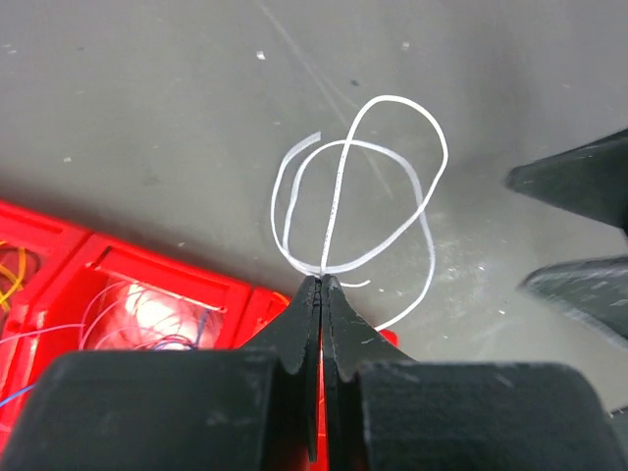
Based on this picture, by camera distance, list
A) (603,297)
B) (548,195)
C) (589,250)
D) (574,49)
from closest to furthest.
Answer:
(603,297)
(548,195)
(574,49)
(589,250)

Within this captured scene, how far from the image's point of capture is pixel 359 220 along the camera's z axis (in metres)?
0.318

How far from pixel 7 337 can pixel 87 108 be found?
0.170 meters

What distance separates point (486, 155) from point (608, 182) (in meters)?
0.106

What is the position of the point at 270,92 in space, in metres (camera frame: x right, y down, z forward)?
(-0.038, -0.112, 0.298)

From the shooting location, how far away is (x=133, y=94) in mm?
290

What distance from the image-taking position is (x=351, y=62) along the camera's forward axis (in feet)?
0.981

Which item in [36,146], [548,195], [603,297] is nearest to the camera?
[603,297]

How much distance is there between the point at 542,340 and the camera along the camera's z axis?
0.347m

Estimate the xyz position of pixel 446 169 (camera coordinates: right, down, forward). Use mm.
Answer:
(106, -55, 317)

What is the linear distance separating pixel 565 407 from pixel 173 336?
0.319 m

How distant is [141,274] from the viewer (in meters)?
0.268

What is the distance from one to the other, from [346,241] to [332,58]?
14.6cm

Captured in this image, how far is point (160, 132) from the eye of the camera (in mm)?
295

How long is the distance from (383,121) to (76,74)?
0.778ft

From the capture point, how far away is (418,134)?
311mm

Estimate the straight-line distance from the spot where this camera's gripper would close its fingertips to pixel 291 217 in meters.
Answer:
0.169

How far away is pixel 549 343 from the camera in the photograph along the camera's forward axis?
34.8cm

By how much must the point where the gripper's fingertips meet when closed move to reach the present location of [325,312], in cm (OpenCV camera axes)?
(0.1, 0.2, -4.5)

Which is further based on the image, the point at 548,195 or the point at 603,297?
the point at 548,195

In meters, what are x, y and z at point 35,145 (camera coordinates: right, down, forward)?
(-0.216, -0.069, 0.290)

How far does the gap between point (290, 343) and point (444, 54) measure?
297mm

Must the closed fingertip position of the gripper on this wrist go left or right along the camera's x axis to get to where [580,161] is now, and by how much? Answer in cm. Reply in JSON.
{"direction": "right", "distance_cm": 15.1}

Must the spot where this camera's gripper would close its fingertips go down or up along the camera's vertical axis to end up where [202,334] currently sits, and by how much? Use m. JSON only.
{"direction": "down", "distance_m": 0.060}

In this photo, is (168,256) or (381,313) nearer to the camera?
(168,256)

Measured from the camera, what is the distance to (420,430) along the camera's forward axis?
3.0 centimetres
